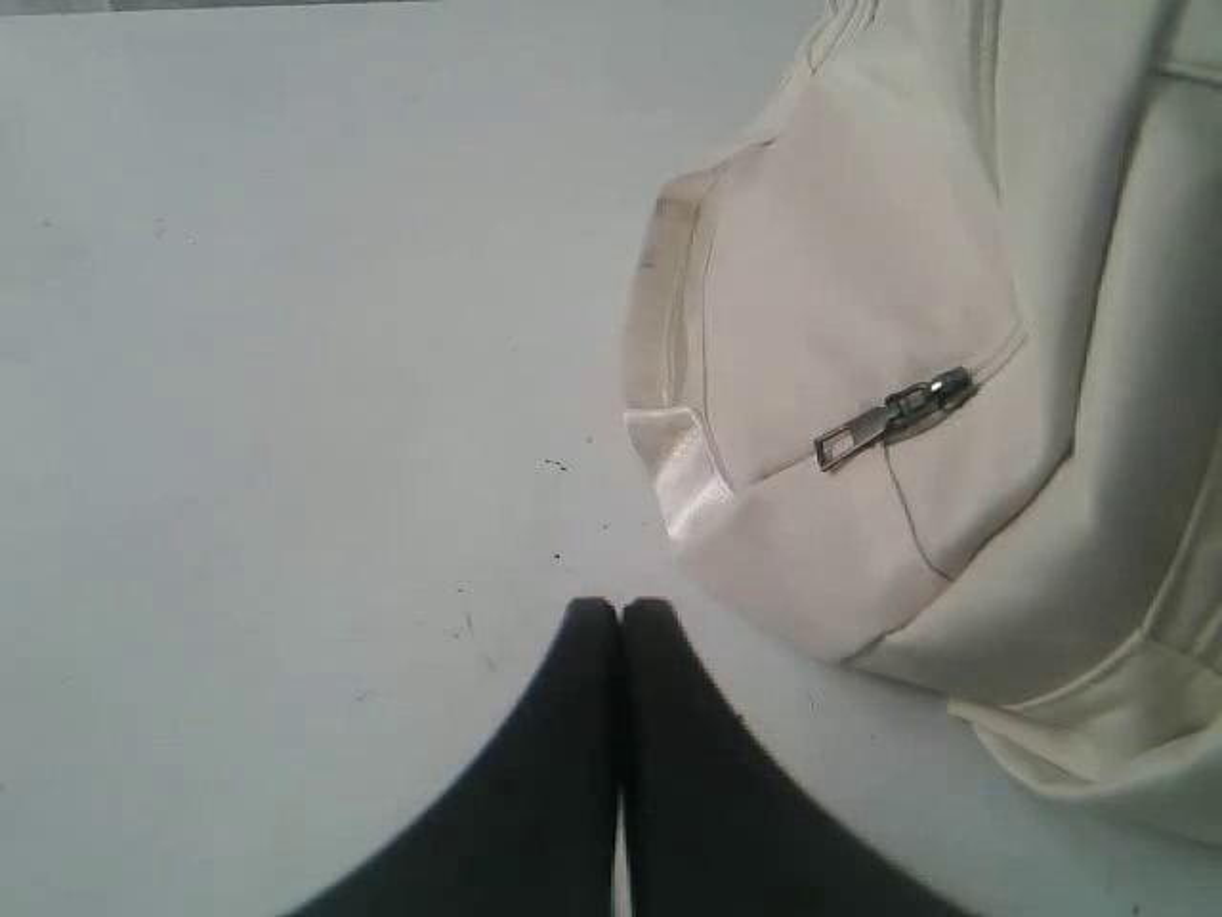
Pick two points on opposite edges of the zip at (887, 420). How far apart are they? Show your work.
True size ≈ 4.3 cm
Edge pixels: (816, 451), (974, 384)
Apparent size = √((974 - 816)² + (451 - 384)²) = 172 px
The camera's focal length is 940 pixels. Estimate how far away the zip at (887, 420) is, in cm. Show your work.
Depth = focal length × true size / apparent size = 940 × 4.3 / 172 = 23.5 cm
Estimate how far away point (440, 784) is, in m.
0.243
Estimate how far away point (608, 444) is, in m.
0.330
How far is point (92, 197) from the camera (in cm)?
47.2
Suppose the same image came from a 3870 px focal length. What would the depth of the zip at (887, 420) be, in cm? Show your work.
Depth = focal length × true size / apparent size = 3870 × 4.3 / 172 = 96.8 cm
